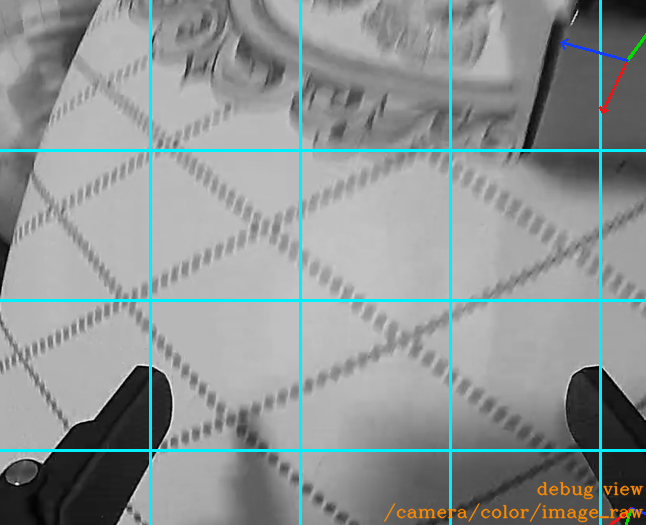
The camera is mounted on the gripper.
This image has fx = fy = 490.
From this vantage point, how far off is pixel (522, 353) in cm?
14 centimeters
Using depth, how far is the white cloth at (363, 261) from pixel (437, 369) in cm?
4 centimeters
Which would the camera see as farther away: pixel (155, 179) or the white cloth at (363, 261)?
pixel (155, 179)
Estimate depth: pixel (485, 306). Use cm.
15 centimeters
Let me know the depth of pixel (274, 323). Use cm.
16 centimeters
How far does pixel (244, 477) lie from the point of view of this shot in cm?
15 centimeters
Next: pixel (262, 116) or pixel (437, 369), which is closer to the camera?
pixel (437, 369)
